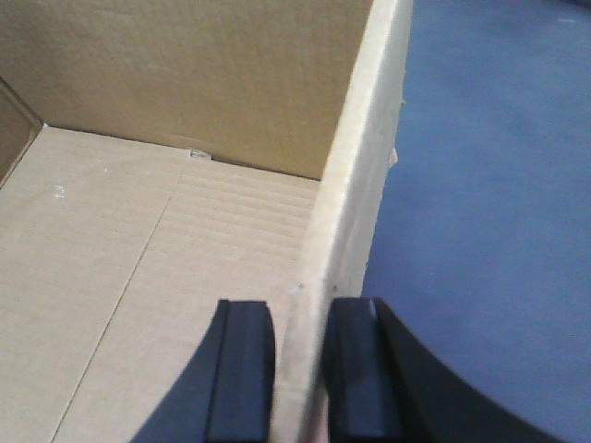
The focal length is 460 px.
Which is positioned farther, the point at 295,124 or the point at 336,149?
the point at 295,124

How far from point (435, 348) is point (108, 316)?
322 mm

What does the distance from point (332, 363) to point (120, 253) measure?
0.273 metres

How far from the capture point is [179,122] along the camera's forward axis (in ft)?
1.072

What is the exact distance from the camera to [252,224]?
32.4 cm

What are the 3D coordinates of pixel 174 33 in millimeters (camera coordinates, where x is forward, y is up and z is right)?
(256, 95, -67)

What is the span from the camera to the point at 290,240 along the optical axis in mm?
322

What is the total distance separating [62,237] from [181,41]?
0.179m

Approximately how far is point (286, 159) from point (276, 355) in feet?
0.726

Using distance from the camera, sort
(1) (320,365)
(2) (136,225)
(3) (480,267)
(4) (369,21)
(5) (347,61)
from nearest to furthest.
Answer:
(1) (320,365), (4) (369,21), (5) (347,61), (2) (136,225), (3) (480,267)

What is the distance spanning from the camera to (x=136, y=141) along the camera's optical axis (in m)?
0.364

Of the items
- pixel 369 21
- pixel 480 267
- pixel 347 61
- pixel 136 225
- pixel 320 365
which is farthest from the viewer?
pixel 480 267

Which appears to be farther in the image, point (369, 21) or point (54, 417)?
point (54, 417)

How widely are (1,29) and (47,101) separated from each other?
74mm

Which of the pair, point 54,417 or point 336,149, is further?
point 54,417

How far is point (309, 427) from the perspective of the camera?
3.64 inches

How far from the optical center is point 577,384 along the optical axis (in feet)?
1.450

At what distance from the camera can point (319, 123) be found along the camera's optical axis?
0.285 m

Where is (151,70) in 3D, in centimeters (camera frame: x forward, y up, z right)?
(29.1, 8.5, -9.1)

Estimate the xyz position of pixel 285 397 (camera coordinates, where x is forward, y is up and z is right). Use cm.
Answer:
(8.7, -3.7, -0.2)

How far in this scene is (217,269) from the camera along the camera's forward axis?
30.9 centimetres

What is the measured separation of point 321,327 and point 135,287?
0.249m

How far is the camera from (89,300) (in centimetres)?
31.2
